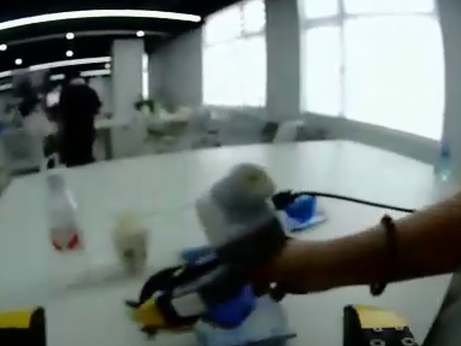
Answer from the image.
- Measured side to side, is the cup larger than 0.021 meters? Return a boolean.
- True
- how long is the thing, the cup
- 0.095 meters.
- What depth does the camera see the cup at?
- 0.358 meters.
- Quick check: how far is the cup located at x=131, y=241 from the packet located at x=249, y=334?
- 0.205 meters.
